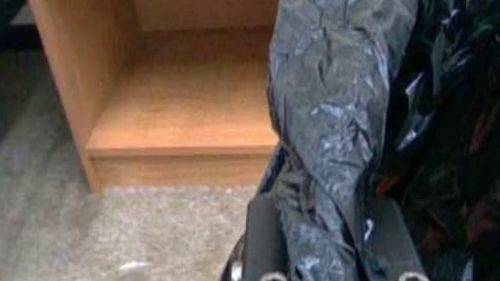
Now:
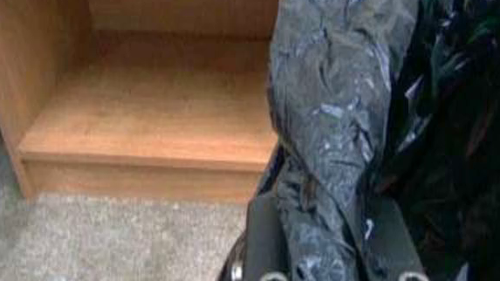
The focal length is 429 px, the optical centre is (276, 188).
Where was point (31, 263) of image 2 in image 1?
[104, 249]
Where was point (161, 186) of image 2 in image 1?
[215, 172]
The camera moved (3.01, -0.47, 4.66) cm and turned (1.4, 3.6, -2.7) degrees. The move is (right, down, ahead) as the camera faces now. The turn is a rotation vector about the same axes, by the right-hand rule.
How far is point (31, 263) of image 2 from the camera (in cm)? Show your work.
Same point in image 1: (104, 249)
Lens distortion: small, but non-square pixels can throw off triangulation
Depth ≈ 57.1 cm
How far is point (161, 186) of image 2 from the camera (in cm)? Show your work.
Same point in image 1: (215, 172)
Lens distortion: small
With the camera's turn undone = (215, 172) rotated by (-1.4, -3.6, 2.7) degrees = (188, 179)
Shift in x = 188 - 161 = 27 px
Pixels from centre = 188 - 276 = -88 px
Depth = (focal length * move right - pixels from centre * move ahead) / shift = (429 * 3.01 - (-88) * 4.66) / 27 = (1291.29 - (-410.08)) / 27 = 1701.37 / 27 = 63.0 cm
